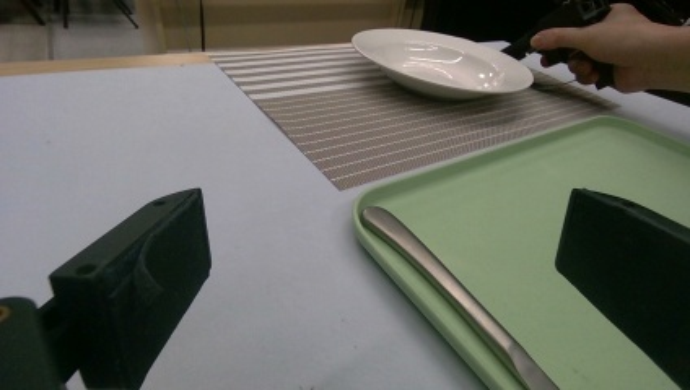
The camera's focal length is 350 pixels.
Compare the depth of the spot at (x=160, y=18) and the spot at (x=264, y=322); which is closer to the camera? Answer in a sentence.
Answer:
When the spot at (x=160, y=18) and the spot at (x=264, y=322) are compared by distance to the camera, the closer is the spot at (x=264, y=322).
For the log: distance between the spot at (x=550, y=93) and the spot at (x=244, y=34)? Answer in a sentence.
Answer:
The actual distance between the spot at (x=550, y=93) and the spot at (x=244, y=34) is close to 1363 mm.
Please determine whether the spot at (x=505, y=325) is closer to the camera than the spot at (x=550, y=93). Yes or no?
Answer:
yes
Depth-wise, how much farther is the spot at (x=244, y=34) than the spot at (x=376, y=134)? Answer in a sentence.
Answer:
The difference in camera distance, the spot at (x=244, y=34) minus the spot at (x=376, y=134), is 1189 mm.
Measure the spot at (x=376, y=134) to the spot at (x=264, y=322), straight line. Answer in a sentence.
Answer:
Measured in 3D, the distance from the spot at (x=376, y=134) to the spot at (x=264, y=322) is 202 mm.
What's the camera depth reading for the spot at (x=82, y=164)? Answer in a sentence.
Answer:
Along the camera's viewing axis, the spot at (x=82, y=164) is 231 mm out.
